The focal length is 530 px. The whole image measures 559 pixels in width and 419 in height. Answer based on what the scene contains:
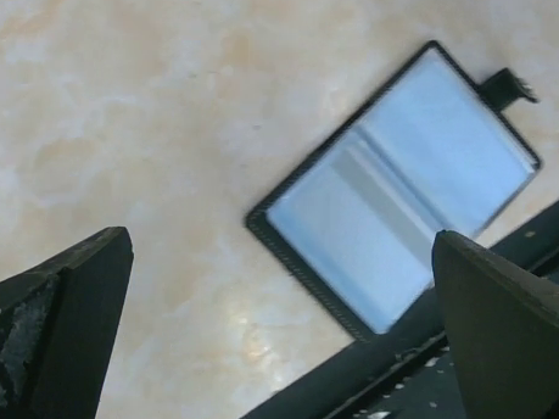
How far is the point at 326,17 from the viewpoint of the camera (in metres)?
0.300

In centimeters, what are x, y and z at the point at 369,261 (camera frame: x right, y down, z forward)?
(5.1, 2.9, 29.8)

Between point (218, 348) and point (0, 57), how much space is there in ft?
0.640

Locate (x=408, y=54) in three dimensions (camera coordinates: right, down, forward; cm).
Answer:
(7.7, -9.3, 30.9)

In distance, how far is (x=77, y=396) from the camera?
114mm

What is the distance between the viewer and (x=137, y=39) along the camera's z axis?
0.283 meters

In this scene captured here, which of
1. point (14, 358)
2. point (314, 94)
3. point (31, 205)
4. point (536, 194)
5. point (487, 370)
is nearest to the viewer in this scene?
point (14, 358)

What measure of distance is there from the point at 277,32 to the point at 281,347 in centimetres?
17.9

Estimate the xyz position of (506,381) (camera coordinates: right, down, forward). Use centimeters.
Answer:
(4.4, 3.3, 10.3)

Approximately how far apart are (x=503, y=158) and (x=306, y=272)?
13.6 centimetres

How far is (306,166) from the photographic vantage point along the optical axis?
0.969 feet

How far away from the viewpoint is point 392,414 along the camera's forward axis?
1.024 feet

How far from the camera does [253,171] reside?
11.65 inches

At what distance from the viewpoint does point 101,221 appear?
283 millimetres

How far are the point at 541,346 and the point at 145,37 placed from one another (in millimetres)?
256

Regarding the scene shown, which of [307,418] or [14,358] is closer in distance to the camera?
[14,358]

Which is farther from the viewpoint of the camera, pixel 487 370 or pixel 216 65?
pixel 216 65

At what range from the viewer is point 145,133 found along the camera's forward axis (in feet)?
0.936

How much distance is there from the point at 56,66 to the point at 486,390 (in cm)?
25.8

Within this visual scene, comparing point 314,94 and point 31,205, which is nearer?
point 31,205

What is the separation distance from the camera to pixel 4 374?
84 mm

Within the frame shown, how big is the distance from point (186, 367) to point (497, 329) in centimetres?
21.8

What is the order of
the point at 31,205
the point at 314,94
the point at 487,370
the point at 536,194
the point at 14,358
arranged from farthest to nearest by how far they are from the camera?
the point at 536,194, the point at 314,94, the point at 31,205, the point at 487,370, the point at 14,358
